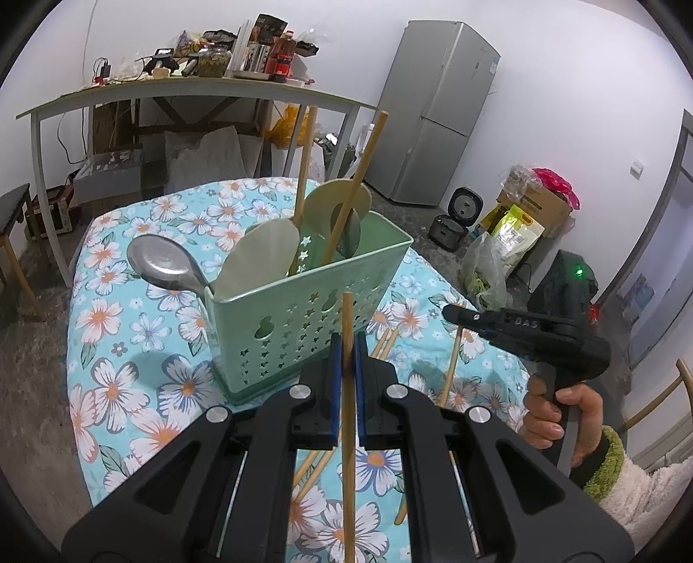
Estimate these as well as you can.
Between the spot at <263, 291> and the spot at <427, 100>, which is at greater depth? the spot at <427, 100>
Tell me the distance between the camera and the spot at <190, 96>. around 113cm
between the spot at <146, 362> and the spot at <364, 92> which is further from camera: the spot at <364, 92>
